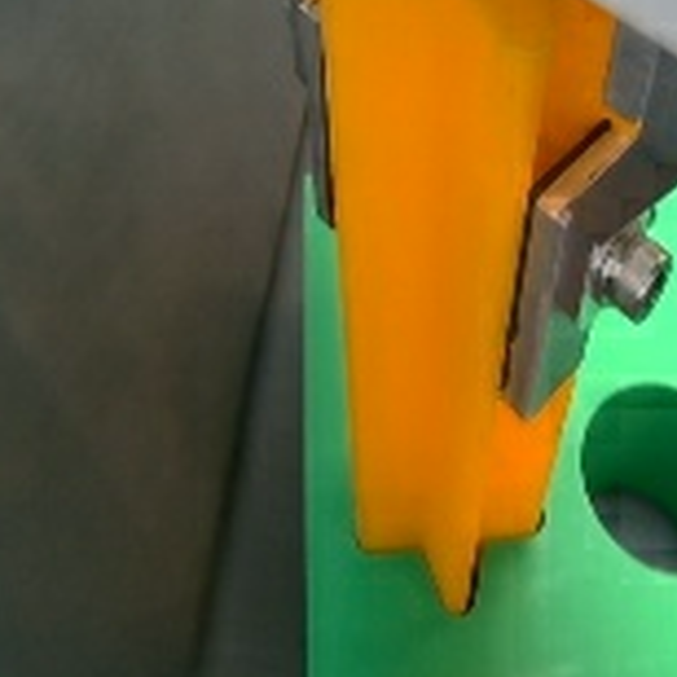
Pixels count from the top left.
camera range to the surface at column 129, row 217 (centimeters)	28
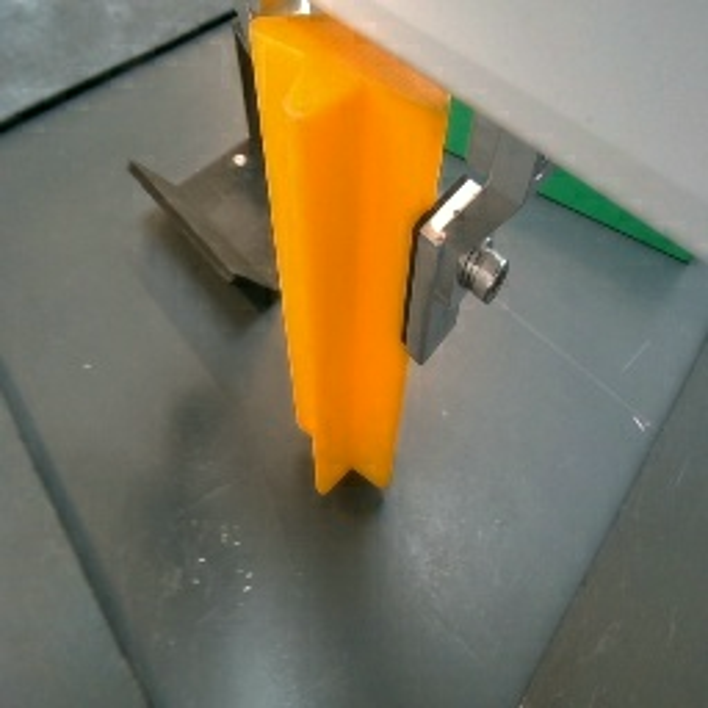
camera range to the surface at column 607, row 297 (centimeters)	28
